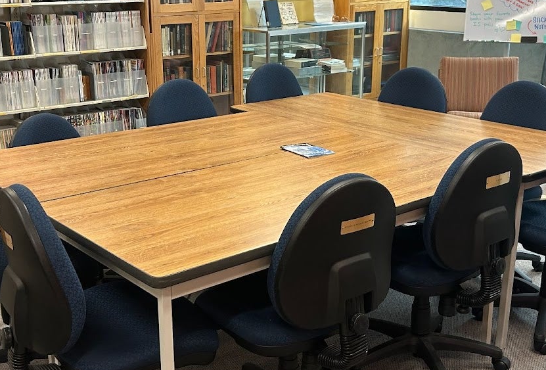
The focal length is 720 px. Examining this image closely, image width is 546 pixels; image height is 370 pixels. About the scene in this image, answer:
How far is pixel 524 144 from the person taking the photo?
3.25 meters

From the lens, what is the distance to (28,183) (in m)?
2.62

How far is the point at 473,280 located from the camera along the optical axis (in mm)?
3606

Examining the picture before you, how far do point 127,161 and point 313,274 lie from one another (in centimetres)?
125

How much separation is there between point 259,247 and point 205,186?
2.15 feet

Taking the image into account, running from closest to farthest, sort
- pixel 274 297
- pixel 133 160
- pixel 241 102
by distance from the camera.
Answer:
pixel 274 297 < pixel 133 160 < pixel 241 102

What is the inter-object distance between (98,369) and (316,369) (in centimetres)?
65

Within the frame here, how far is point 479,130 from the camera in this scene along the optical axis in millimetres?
3566

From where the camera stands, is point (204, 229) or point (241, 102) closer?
point (204, 229)

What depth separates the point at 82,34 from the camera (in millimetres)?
5334

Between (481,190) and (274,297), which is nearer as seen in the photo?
(274,297)

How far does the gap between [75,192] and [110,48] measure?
3163 mm

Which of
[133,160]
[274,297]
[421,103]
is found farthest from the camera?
[421,103]

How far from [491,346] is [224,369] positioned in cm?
104

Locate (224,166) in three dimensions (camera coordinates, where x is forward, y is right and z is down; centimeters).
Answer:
(289, -19, -7)

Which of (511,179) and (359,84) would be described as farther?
(359,84)

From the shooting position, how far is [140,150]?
3146 millimetres

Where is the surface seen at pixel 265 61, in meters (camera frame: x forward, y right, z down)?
(6.35, -0.06, -1.09)

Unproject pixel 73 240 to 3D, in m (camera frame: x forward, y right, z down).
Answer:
(2.15, -0.60, 0.16)

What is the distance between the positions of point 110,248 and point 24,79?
3.55 meters

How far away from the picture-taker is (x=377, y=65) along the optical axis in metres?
7.40

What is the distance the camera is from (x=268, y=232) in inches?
83.8

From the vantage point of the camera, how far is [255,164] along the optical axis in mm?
2910
